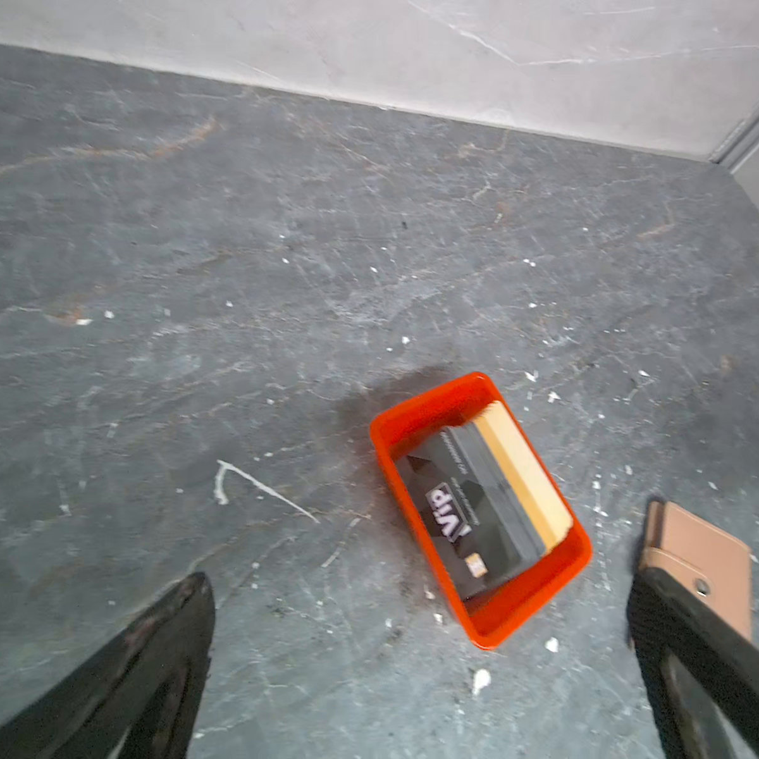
The small orange-red tray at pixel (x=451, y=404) left of the gripper? No
How much more must the gripper move forward for its fingers to be level with the small orange-red tray? A rough figure will do. 8in
